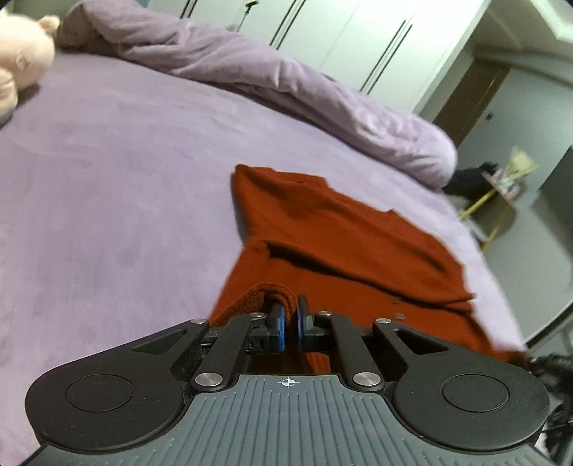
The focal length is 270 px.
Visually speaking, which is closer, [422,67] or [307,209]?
[307,209]

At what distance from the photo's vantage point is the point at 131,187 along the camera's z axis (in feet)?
0.908

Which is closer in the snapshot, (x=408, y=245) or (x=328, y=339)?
(x=328, y=339)

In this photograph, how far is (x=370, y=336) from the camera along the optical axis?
0.094 metres

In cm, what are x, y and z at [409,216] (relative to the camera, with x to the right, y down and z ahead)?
(29.2, -5.3, 59.9)

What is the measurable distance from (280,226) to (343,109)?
588 millimetres

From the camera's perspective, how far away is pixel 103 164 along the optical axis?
0.277 meters

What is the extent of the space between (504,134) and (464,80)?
148.7 centimetres

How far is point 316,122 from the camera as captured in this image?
0.789 meters

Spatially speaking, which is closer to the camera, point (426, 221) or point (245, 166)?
point (245, 166)

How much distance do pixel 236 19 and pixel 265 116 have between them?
1.596m

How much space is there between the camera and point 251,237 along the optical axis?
0.283 metres

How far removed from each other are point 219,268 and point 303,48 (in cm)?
204.7

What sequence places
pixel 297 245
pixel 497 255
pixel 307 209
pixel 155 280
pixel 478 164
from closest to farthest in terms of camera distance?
pixel 155 280 < pixel 297 245 < pixel 307 209 < pixel 497 255 < pixel 478 164

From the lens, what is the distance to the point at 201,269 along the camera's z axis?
0.249 m

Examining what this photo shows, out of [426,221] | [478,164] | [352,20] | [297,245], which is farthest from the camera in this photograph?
[478,164]

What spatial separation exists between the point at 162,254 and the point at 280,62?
2.344 feet

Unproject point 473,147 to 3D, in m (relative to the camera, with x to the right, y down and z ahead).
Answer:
(2.123, -1.048, 2.419)

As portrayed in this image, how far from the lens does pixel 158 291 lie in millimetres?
210

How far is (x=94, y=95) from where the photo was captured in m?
0.383

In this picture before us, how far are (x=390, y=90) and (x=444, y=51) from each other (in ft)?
2.096

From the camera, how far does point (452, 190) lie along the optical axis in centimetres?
214.4

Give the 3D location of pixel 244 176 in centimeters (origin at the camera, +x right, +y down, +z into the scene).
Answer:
(-6.0, -8.5, 36.2)
